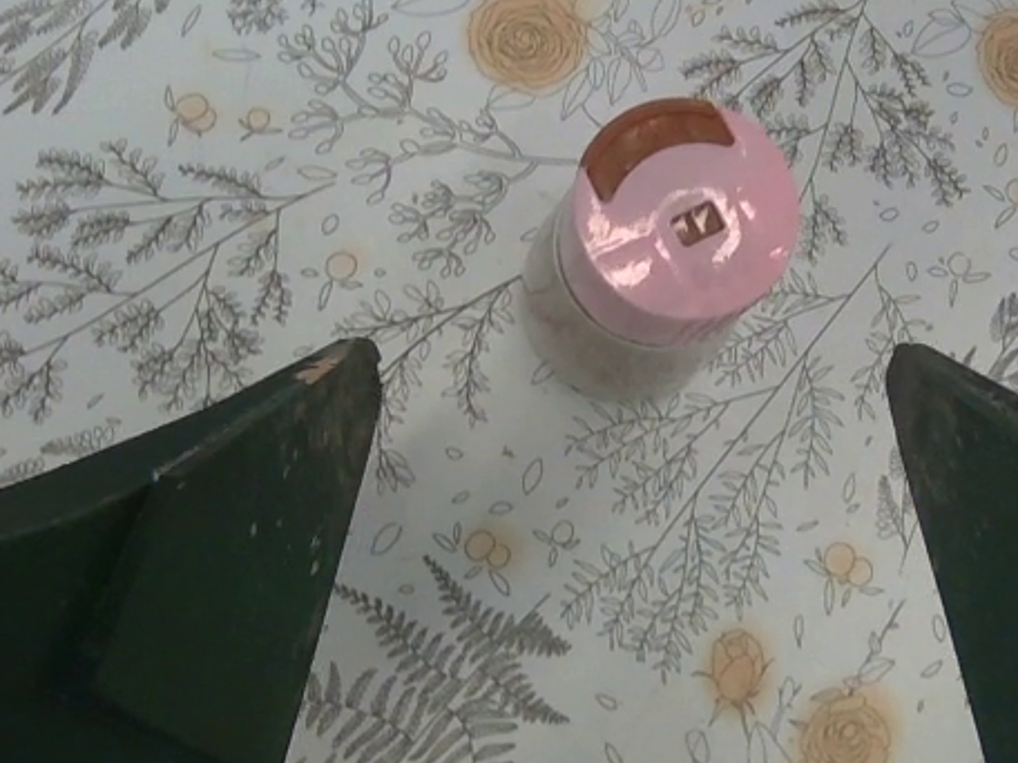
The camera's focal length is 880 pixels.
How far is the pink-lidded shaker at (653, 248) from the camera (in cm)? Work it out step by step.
True size ≈ 4.2 cm
Edges: (566, 198), (751, 305)
Size in the image = √((751 − 566)² + (305 − 198)²) = 214 px
Distance = focal length × true size / size in the image = 880 × 4.2 / 214 = 17.3 cm
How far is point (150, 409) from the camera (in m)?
0.250
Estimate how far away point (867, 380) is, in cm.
28.3
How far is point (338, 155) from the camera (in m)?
0.274
